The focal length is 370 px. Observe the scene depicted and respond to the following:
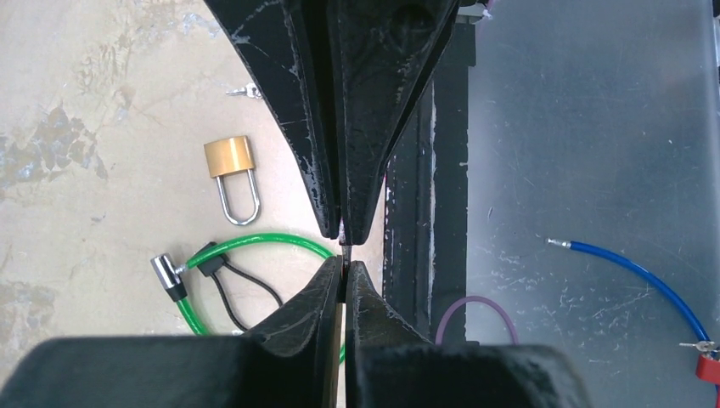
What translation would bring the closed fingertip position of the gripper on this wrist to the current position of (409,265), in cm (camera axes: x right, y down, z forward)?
(6.6, 5.2, 33.3)

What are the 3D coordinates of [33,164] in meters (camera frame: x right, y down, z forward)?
(-0.424, -0.055, 0.461)

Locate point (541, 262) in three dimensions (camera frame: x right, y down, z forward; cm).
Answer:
(23.9, 7.5, 49.5)

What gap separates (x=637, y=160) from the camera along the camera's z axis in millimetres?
527

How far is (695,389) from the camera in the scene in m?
0.490

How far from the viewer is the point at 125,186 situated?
1.531ft

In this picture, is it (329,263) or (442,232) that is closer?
(329,263)

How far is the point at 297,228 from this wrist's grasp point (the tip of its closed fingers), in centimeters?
34.0

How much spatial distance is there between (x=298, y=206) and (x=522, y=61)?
15.18 inches

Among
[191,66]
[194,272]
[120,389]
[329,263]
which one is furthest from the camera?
[191,66]

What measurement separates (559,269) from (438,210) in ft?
0.610

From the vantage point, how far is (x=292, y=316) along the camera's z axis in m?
0.086

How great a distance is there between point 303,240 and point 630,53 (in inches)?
22.10

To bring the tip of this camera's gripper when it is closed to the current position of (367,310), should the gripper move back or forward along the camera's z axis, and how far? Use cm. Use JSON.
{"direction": "back", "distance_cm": 5.8}

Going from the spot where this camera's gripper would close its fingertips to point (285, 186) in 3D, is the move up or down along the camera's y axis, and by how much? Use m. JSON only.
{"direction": "up", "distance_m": 0.052}

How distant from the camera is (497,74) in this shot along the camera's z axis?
52.5 centimetres

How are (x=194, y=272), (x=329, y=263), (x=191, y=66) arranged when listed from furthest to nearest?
(x=191, y=66) > (x=194, y=272) > (x=329, y=263)

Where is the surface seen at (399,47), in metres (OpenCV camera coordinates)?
(0.006, -0.030, 0.068)

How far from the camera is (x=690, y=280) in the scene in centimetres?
51.1

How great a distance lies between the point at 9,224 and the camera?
17.68 inches

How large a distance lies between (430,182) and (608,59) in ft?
1.116

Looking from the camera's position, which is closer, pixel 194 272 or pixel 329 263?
pixel 329 263

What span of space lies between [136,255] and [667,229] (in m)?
0.727

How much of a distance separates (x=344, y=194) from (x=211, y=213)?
415mm

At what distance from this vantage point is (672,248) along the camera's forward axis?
51.5 centimetres

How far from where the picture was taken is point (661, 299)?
0.503 metres
